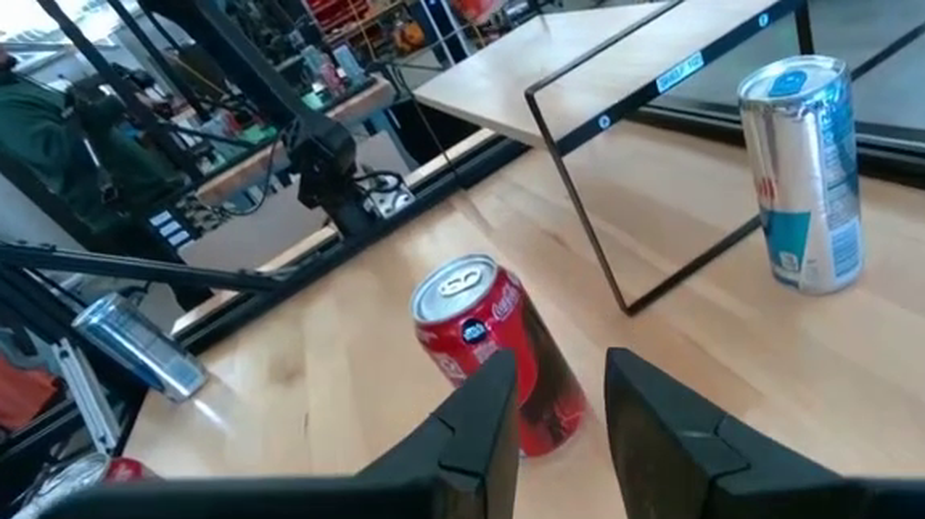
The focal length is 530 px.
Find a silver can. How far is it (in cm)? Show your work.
Pixel: (113, 323)
Opposite edges: (91, 305), (193, 393)
Size in the image = √((193 - 91)² + (393 - 305)²) = 135 px
Actual size ≈ 14.1 cm
Distance from the camera = focal length · actual size / size in the image = 530 · 14.1 / 135 = 55.4 cm
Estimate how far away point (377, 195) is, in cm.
76.3
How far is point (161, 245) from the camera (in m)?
2.099
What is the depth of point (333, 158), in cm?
64.9
